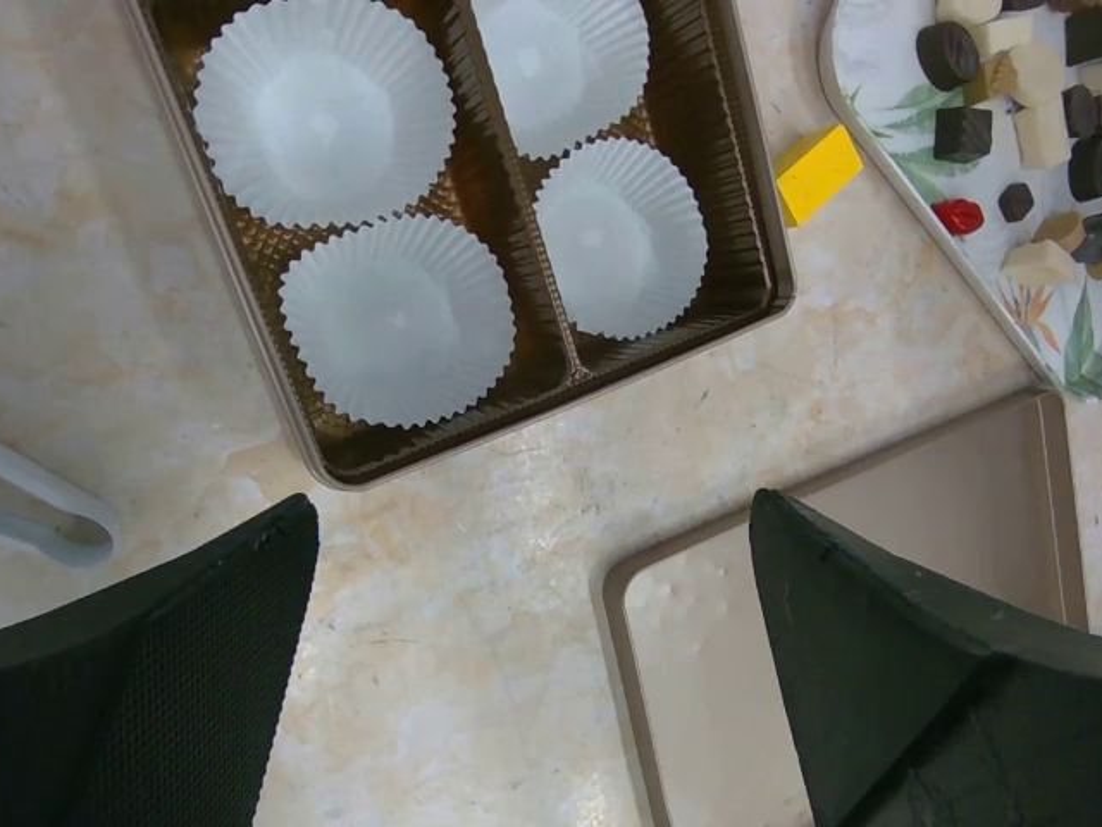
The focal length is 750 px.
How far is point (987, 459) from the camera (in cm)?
44.0
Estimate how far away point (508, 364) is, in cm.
28.0
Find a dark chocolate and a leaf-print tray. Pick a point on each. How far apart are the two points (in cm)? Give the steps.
Dark chocolate: at (1092, 159), depth ≈ 43.3 cm
Leaf-print tray: at (1077, 326), depth ≈ 46.4 cm
Difference in the image plane ≈ 9.6 cm
Depth difference = 46.4 - 43.3 = 3.1 cm
Distance = sqrt(difference in the image plane^2 + depth difference^2) = sqrt(9.6^2 + 3.1^2) = 10.1 cm
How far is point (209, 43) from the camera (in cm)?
23.8
